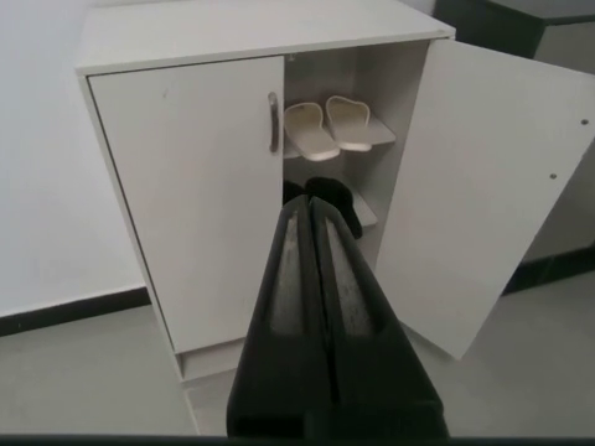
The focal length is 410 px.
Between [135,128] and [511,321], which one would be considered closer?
[135,128]

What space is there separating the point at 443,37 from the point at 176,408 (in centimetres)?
80.0

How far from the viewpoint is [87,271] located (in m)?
0.871

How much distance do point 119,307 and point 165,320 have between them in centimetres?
35.6

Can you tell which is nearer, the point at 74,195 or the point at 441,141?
the point at 441,141

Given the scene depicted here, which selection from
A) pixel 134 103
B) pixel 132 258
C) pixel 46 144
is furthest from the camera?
pixel 132 258

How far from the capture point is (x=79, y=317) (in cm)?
94.1

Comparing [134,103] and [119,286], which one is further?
[119,286]

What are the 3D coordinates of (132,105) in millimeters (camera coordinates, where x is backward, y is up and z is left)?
(-429, 125, 178)

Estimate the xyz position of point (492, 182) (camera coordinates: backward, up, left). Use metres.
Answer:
(-0.565, 0.054, -0.261)

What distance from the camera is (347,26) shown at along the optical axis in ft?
1.656

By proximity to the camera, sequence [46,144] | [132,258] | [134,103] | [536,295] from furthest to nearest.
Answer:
[536,295] → [132,258] → [46,144] → [134,103]

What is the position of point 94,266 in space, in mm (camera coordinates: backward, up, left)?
(-870, -97, 446)

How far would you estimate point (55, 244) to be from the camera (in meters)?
0.801

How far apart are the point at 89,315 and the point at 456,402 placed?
847 mm

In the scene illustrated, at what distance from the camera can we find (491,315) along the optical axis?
103.0 centimetres

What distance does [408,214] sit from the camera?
0.693 m

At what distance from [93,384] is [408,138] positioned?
2.597 feet

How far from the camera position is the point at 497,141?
534 millimetres

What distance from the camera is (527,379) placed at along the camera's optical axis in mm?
919

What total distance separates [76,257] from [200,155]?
20.01 inches

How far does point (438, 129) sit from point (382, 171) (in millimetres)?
172

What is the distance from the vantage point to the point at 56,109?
0.639m
